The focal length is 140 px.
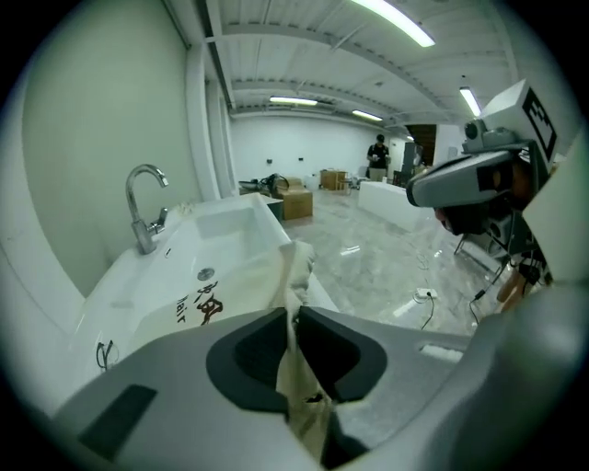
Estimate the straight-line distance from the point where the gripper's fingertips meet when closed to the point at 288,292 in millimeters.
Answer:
15

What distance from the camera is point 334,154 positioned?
4.633 m

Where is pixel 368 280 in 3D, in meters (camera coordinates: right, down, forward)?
(0.779, 0.454, 1.323)

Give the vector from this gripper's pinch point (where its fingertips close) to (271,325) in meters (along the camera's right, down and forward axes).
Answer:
(-0.022, 0.004, -0.029)

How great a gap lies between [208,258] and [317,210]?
2692 mm

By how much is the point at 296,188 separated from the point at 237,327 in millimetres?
2793

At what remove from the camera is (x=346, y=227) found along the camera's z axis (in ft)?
7.592

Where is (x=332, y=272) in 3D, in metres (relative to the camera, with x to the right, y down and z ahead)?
(0.415, 0.388, 1.444)

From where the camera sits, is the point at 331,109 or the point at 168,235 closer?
the point at 168,235

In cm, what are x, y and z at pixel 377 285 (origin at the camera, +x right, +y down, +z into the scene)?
(84.8, 49.6, 124.8)

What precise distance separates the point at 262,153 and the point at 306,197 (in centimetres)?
289.8

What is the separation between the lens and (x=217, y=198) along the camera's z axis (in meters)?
1.633

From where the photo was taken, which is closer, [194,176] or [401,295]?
[401,295]

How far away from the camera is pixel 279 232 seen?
40.1cm

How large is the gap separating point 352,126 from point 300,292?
6316 millimetres

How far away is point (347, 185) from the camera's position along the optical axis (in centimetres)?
441.4

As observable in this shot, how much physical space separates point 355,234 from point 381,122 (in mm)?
5340

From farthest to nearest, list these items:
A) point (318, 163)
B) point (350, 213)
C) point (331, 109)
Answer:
point (318, 163), point (331, 109), point (350, 213)

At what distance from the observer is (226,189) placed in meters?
2.473

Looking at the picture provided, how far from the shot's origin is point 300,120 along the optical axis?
3859mm

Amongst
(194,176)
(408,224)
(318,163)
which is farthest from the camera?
(318,163)

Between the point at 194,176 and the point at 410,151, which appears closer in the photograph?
the point at 194,176

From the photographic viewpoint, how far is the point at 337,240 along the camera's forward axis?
1977mm

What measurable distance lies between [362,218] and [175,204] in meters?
2.898

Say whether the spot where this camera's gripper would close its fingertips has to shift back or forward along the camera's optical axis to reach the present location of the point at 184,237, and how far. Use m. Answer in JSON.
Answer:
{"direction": "forward", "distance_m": 0.392}

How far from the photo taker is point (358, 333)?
6.2 cm

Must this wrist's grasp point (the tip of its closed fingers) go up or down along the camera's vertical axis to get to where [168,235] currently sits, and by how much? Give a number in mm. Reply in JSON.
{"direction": "up", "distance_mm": 61}
